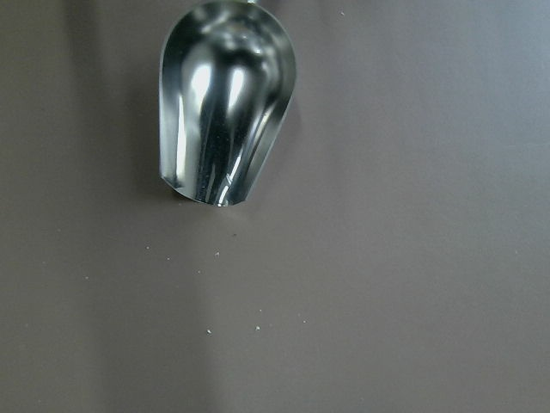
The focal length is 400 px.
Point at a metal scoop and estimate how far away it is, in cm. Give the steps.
Position in the image: (226, 103)
Edges: (159, 103), (288, 103)
Span in pixels = 288 - 159 = 129 px
Actual span ≈ 9.4 cm
Depth = focal length × actual span / span in pixels = 400 × 9.4 / 129 = 29.1 cm
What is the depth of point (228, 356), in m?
0.320
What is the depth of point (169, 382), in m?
0.319
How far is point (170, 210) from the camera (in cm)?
31.8
